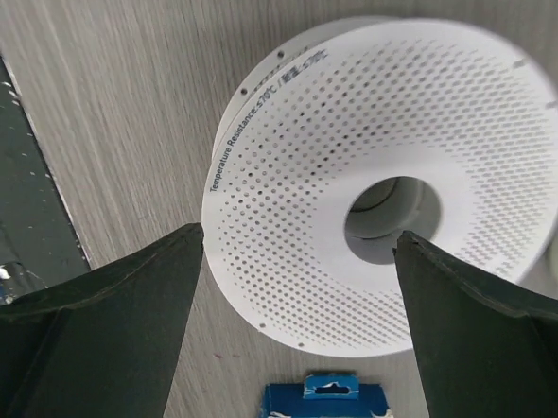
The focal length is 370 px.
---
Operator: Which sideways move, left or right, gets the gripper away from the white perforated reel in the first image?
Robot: left
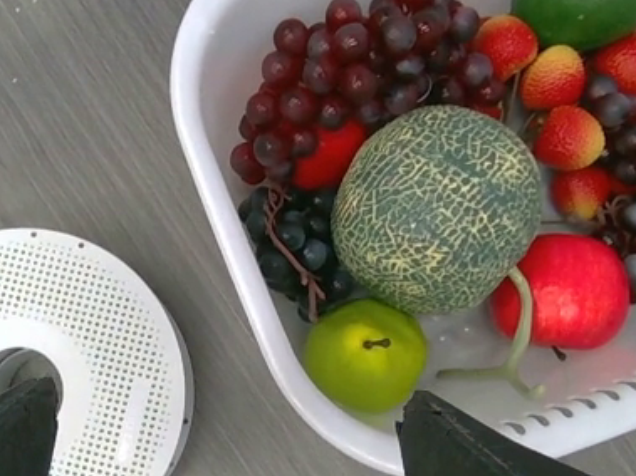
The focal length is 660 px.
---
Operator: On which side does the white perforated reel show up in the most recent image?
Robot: left
